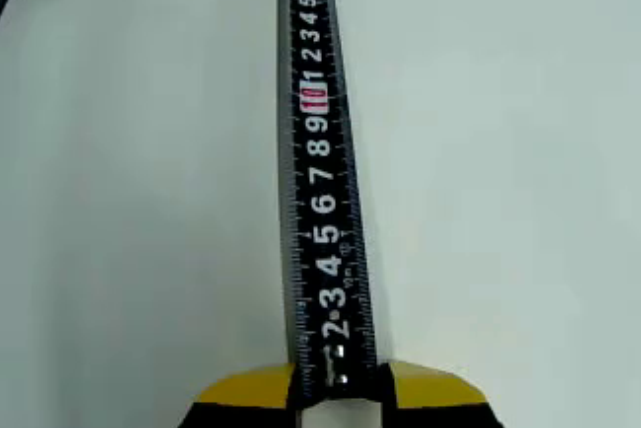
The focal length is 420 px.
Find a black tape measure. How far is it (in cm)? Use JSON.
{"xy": [326, 261], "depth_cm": 12.6}
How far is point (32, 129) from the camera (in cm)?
16.1
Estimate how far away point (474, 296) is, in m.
0.134
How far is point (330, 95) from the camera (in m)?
0.149
